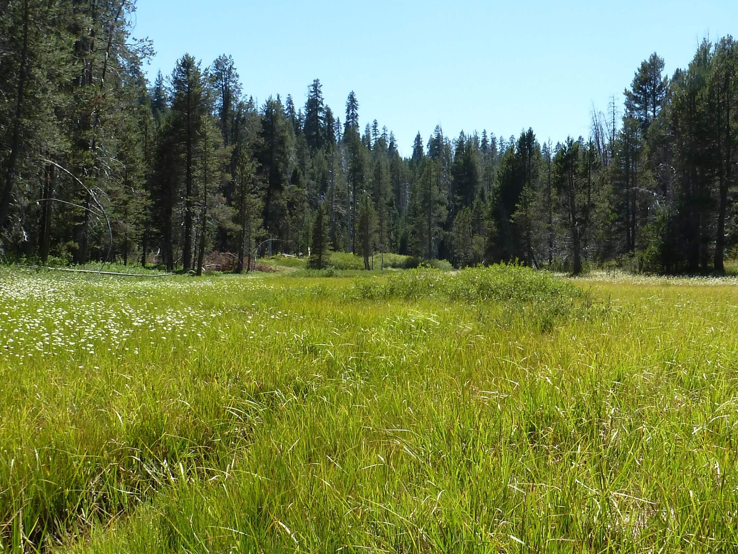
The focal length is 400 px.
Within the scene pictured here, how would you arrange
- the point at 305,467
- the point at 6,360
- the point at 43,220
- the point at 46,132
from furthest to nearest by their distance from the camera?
the point at 43,220
the point at 46,132
the point at 6,360
the point at 305,467

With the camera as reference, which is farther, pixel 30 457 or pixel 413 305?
pixel 413 305

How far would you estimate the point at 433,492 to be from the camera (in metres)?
1.91

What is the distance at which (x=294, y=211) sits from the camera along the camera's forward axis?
195ft

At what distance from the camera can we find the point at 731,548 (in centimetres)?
157

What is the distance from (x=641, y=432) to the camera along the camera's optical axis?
2.50 metres

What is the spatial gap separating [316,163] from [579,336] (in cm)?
7729

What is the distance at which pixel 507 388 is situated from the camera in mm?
3329

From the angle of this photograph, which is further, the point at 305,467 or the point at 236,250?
the point at 236,250

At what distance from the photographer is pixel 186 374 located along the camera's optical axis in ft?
13.5

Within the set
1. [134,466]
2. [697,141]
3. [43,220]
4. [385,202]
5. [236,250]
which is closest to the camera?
[134,466]

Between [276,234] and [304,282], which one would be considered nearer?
[304,282]

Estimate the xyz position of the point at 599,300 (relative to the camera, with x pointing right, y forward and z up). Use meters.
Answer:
(5.49, 9.39, -0.55)

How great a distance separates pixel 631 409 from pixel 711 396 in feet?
2.73

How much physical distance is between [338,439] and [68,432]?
1843 millimetres

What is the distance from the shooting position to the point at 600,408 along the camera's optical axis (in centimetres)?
288

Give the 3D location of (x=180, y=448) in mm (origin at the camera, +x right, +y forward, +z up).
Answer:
(-1387, 3071, -1264)

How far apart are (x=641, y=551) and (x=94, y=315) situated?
828cm

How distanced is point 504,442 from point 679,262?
1449 inches

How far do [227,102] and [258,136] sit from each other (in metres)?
5.60

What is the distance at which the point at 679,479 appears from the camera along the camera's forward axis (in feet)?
6.43

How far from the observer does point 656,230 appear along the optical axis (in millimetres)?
32682

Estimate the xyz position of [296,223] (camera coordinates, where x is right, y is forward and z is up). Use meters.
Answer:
(-10.71, 60.07, 8.03)
